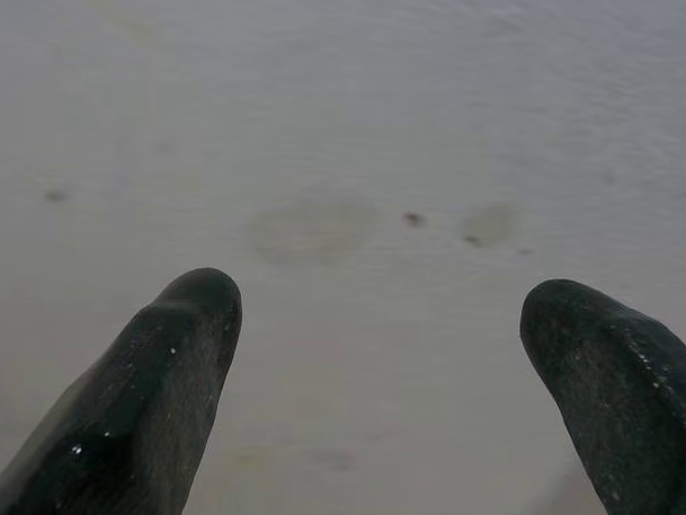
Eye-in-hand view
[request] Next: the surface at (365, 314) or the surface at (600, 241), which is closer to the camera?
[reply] The surface at (600, 241) sits closer.
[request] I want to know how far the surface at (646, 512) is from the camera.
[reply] It's about 6.5 cm away.
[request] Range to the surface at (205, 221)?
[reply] It's about 26.4 cm away.
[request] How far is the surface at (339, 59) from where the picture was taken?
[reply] It's about 20.9 cm away.
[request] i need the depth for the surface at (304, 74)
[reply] Depth: 21.6 cm.
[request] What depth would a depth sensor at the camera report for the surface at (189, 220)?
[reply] Roughly 26.6 cm.
